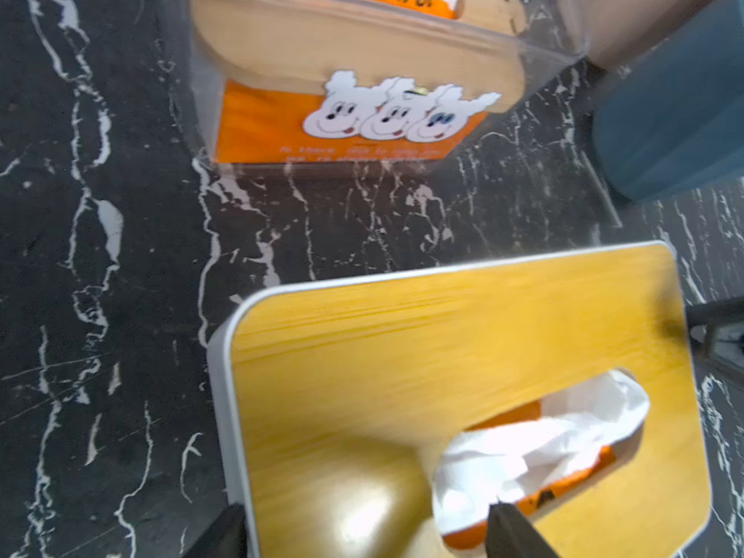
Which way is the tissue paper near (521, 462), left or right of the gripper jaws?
right

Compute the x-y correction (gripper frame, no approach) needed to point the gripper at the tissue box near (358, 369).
left by 4 mm, up by 28 mm

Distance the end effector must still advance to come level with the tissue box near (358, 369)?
roughly 23 mm

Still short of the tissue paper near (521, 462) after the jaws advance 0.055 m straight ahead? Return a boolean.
false

